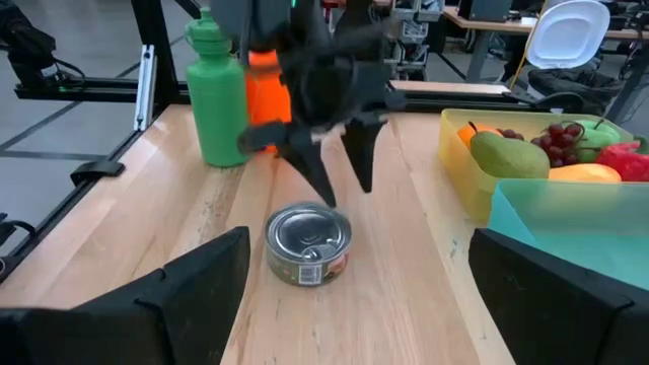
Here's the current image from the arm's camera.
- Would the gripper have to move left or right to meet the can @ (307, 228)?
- left
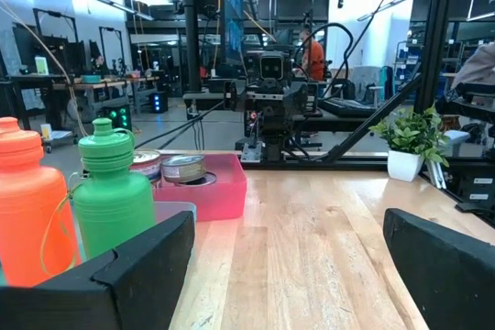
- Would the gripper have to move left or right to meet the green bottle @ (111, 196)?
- left
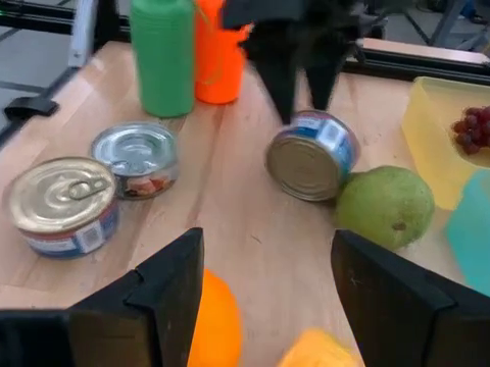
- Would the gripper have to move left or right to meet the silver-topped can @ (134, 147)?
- left
